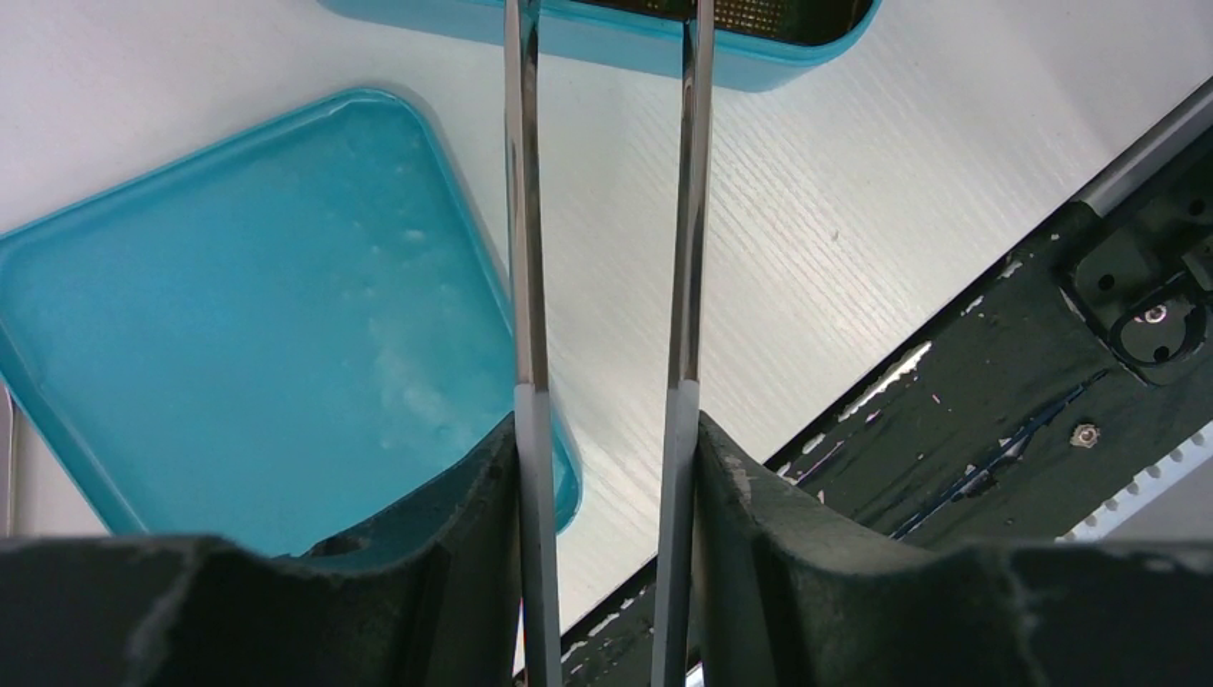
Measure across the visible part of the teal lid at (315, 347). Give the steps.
Physical size: about 19.0 cm
Edge pixels: (57, 457), (497, 270)
Size in pixels = sqrt((497 - 57)^2 + (457 - 270)^2) = 478 px
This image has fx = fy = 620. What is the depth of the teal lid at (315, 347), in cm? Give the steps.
Depth = focal length * physical size / size in pixels = 620 * 19.0 / 478 = 24.6 cm
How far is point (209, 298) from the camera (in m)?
0.234
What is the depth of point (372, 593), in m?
0.046
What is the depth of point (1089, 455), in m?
0.259
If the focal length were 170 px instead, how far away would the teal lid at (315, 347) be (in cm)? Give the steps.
Depth = focal length * physical size / size in pixels = 170 * 19.0 / 478 = 6.8 cm
